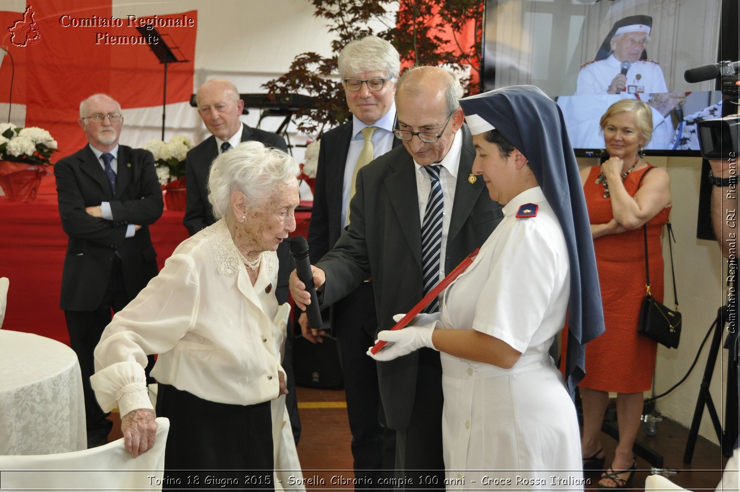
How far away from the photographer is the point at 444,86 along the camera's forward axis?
240 cm

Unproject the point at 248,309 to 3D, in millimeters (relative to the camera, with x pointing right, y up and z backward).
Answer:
(-423, -222, -2318)

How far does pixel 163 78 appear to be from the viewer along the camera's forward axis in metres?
5.73

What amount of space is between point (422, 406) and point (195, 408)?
0.82 metres

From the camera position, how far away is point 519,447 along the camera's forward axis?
185 cm

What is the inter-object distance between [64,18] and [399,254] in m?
3.11

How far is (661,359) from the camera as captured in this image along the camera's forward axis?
4.72 m

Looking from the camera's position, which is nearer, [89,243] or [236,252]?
[236,252]

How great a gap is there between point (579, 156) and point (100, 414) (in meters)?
3.46

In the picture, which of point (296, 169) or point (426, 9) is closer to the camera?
point (296, 169)

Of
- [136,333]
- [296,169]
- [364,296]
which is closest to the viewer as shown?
[136,333]

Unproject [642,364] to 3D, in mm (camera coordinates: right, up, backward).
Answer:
(1475, -639, -3605)

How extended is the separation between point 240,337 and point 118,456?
69 centimetres

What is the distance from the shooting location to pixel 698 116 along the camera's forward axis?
3.75m

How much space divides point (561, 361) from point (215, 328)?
8.64ft

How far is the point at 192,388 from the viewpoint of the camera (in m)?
2.25

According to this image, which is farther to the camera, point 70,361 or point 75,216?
point 75,216

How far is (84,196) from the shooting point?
4.11 metres

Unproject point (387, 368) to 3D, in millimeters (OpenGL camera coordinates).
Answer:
(67, -462, -2508)

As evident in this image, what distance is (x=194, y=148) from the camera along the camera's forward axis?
4066mm

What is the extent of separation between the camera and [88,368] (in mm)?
4137

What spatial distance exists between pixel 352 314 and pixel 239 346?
0.78 m

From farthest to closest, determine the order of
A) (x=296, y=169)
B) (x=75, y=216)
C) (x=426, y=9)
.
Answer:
(x=426, y=9) > (x=75, y=216) > (x=296, y=169)
